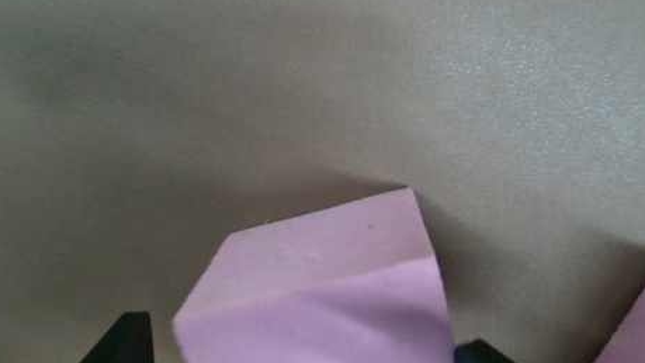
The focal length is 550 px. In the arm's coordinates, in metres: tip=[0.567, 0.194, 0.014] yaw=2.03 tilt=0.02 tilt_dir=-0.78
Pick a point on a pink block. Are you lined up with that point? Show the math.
Pink block: pixel (319, 345)
Going straight down, the gripper lands at: (313, 318)
Offset right in the image: about 0.004 m
Offset up in the image: about 0.016 m (measured parallel to the ground, though from here the point appears below the landing spot)
Image right, in the arm's axes = (cos(yaw), sin(yaw)) = (cos(2.03), sin(2.03)) = (-0.443, 0.896)
Image up, in the arm's axes = (-sin(yaw), cos(yaw)) = (-0.896, -0.443)
Move = offset right * image right + offset up * image up = 0.004 * (-0.443, 0.896) + 0.016 * (-0.896, -0.443) = (-0.016, -0.004) m
Target = tip + move = (0.567, 0.194) + (-0.016, -0.004) = (0.551, 0.190) m
Distance to move = sqrt((-0.016)^2 + (-0.004)^2) = 0.016 m
Lined up (within 0.02 m)? 0.016 < 0.02, so yes
